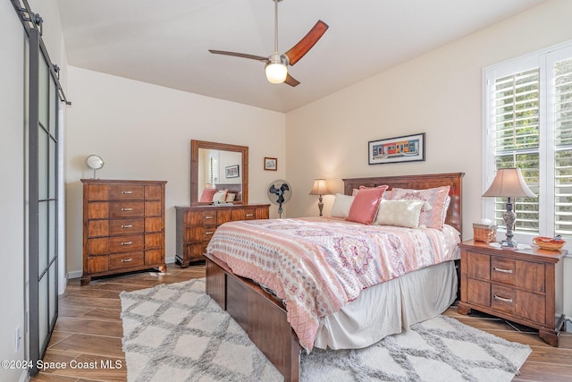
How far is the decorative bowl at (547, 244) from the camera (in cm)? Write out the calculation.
Edge pixels: (532, 241), (565, 244)
Physical size ≈ 26.6 cm
Size in pixels = √((565 − 532)² + (244 − 241)²) = 33 px
Focal length ≈ 270 px
Depth = focal length × physical size / size in pixels = 270 × 26.6 / 33 = 217.6 cm
